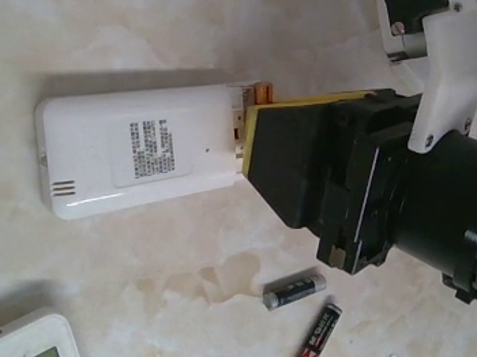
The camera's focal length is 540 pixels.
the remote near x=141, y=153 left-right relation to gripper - Left.
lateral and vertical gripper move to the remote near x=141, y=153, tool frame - Left 5 centimeters and down 5 centimeters.
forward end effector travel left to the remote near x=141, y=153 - 14 centimeters.
